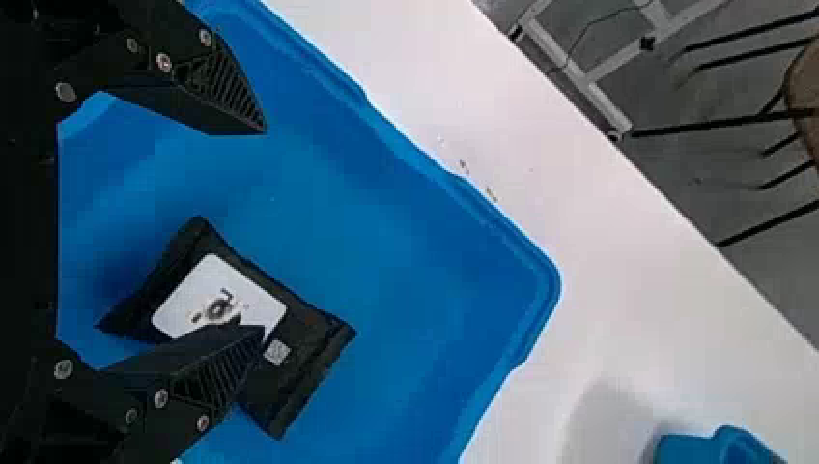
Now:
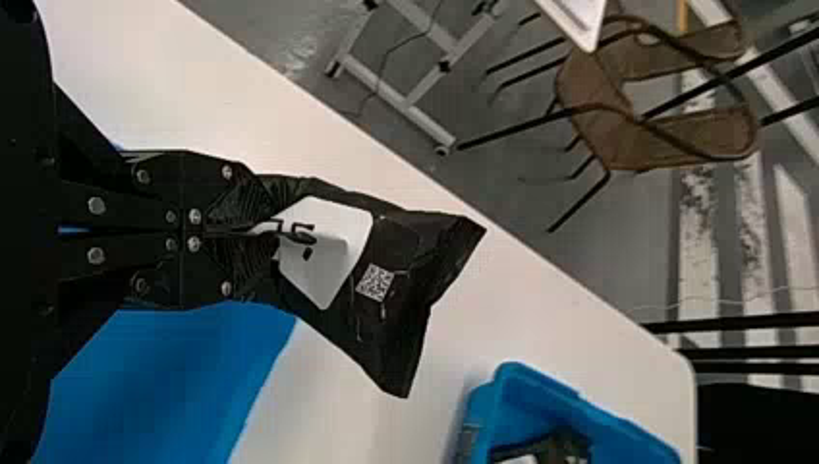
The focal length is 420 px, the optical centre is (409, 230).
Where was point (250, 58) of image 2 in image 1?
[501, 38]
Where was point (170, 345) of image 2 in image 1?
[400, 325]
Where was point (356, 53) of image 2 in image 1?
[544, 20]
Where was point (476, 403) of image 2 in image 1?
[668, 452]
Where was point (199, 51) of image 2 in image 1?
[456, 26]
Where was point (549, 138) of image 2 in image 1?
[744, 138]
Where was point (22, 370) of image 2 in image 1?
on the gripper
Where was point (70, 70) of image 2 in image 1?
[348, 41]
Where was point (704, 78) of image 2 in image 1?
out of view
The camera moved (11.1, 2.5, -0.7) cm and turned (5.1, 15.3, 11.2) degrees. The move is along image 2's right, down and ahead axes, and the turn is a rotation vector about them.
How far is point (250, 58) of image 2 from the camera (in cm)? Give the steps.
In image 1: (501, 38)
Lens distortion: small
Corrected for the turn = (501, 38) rotated by (-5.1, -15.3, -11.2) degrees = (353, 81)
Parallax in x = 353 − 250 = 103 px
Pixels from centre = 353 − 409 = -56 px
Depth = (focal length × move right − pixels from centre × move ahead) / parallax = (420 × 11.1 − (-56) × (-0.7)) / 103 = (4662 − 39.2) / 103 = 4622.8 / 103 = 44.9 cm
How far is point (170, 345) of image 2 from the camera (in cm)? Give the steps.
In image 1: (400, 325)
Lens distortion: small
Corrected for the turn = (400, 325) rotated by (-5.1, -15.3, -11.2) degrees = (307, 381)
Parallax in x = 307 − 170 = 137 px
Pixels from centre = 307 − 409 = -102 px
Depth = (focal length × move right − pixels from centre × move ahead) / parallax = (420 × 11.1 − (-102) × (-0.7)) / 137 = (4662 − 71.4) / 137 = 4590.6 / 137 = 33.5 cm
